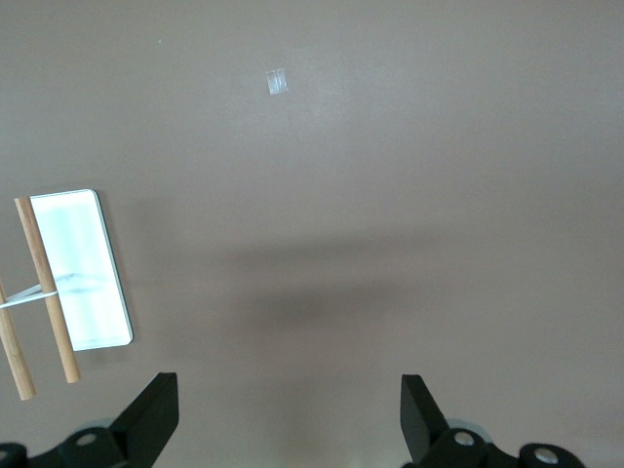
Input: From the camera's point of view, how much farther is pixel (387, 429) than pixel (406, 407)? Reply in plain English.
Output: Relative to the camera, pixel (387, 429) is deeper than pixel (406, 407) by 472 mm.
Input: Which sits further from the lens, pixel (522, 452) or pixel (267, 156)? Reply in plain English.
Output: Ranking pixel (267, 156) and pixel (522, 452) by depth, the farther comes out as pixel (267, 156).
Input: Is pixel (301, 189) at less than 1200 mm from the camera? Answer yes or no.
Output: Yes
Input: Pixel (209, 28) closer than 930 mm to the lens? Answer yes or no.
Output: Yes
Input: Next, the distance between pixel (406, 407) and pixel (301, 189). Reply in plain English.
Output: The distance from pixel (406, 407) to pixel (301, 189) is 419 mm.
